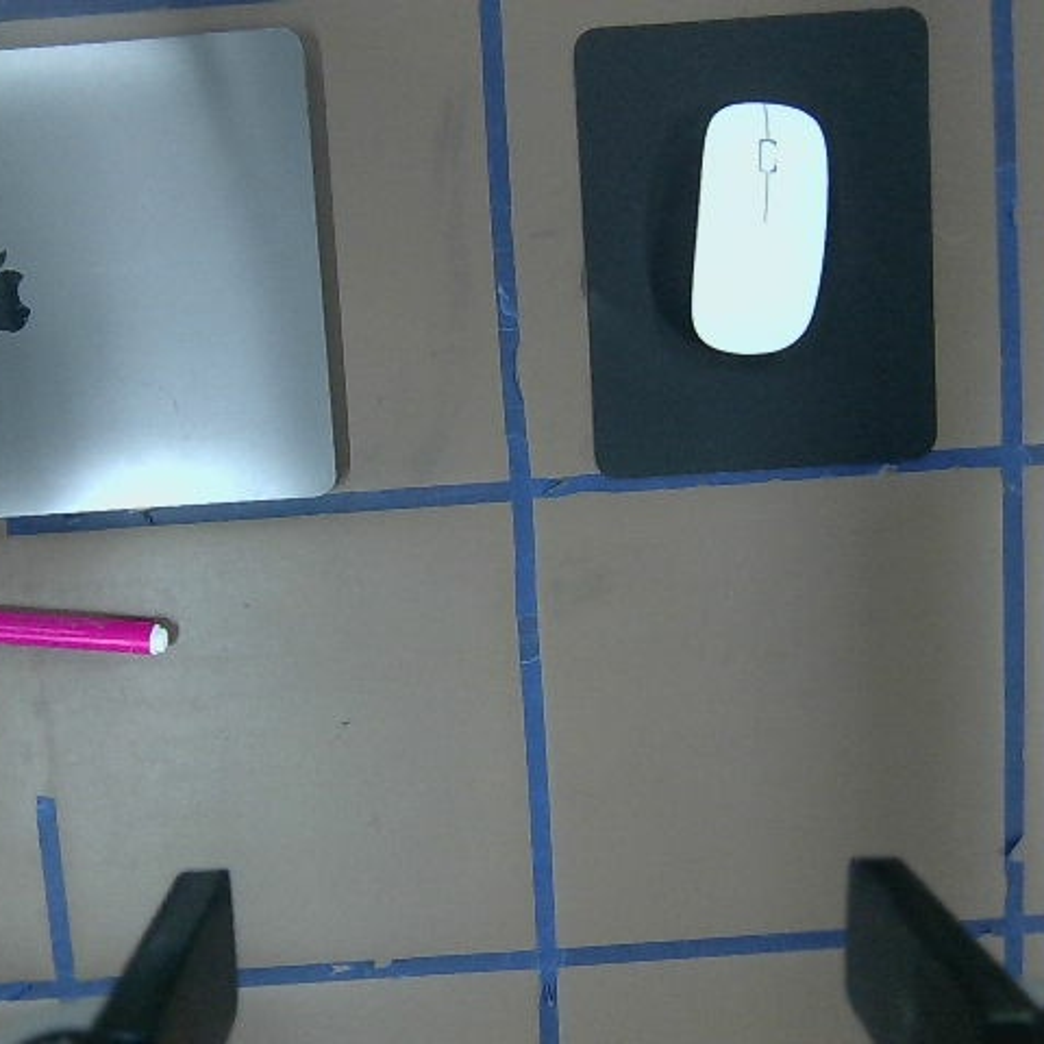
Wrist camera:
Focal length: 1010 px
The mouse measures 5.7 centimetres across.
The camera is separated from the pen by 47.3 centimetres.
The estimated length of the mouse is 11.2 centimetres.
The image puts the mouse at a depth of 44.8 centimetres.
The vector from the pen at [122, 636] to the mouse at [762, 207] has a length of 35.1 centimetres.
